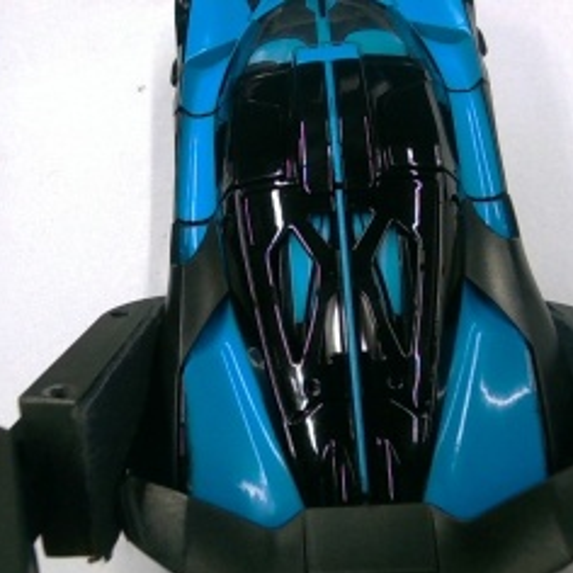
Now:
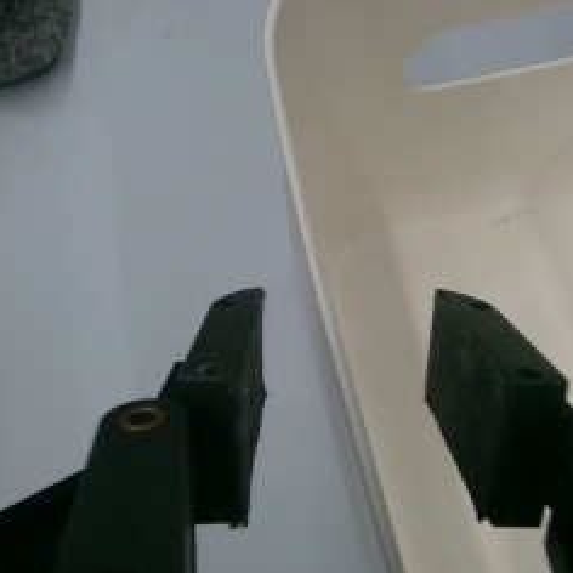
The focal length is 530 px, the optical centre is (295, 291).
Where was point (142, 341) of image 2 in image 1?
out of view
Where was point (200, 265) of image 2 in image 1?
out of view
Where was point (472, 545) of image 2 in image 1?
out of view
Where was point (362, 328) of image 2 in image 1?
out of view
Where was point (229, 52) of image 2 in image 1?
out of view
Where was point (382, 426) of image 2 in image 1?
out of view
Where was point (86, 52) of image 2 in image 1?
out of view
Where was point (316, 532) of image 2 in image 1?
out of view
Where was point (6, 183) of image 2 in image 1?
out of view
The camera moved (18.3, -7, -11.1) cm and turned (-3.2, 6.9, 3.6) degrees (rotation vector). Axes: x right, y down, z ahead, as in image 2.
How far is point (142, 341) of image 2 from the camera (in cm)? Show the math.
Same point in image 1: out of view, so can't triangulate
Estimated depth ≈ 24.0 cm
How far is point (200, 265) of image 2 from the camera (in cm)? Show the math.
Same point in image 1: out of view, so can't triangulate
Estimated depth ≈ 25.1 cm
